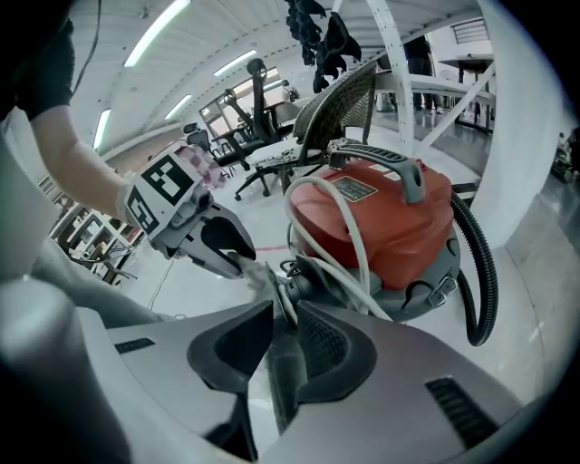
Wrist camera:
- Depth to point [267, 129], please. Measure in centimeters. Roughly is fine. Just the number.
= 101
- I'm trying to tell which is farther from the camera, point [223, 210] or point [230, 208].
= point [230, 208]
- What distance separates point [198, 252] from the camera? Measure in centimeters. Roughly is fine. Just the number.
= 16
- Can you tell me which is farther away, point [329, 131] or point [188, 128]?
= point [188, 128]
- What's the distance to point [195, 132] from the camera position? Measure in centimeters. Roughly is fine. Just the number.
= 158
